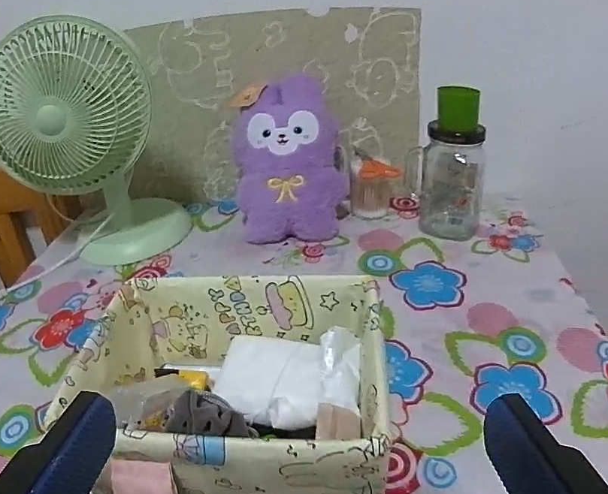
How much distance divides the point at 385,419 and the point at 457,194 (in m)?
0.373

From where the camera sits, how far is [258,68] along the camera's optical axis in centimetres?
61.1

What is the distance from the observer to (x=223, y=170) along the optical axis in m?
0.689

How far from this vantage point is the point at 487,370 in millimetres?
367

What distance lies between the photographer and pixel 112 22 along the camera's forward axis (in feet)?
1.903

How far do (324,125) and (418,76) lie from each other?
0.159 meters

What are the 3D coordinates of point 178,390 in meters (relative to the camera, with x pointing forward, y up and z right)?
(0.268, -0.088, -0.077)

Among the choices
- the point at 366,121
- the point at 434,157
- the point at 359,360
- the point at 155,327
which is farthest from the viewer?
the point at 366,121

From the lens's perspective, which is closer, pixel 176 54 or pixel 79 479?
pixel 79 479

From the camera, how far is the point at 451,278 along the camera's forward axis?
1.612ft

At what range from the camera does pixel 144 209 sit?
2.122 feet

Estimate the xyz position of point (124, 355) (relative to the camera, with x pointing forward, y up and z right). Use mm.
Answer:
(319, -80, -133)

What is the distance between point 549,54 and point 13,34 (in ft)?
2.245

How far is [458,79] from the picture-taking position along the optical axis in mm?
597

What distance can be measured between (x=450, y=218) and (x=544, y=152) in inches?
9.35

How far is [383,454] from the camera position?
8.23 inches

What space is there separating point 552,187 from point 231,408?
619mm

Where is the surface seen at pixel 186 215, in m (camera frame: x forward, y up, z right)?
(0.639, 0.046, -0.166)

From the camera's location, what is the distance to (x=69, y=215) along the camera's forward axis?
70.8cm

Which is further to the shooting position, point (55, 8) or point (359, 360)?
point (55, 8)

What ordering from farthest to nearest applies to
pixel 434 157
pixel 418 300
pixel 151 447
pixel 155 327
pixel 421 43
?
1. pixel 421 43
2. pixel 434 157
3. pixel 418 300
4. pixel 155 327
5. pixel 151 447

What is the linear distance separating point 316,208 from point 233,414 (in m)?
0.345

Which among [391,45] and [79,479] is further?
[391,45]
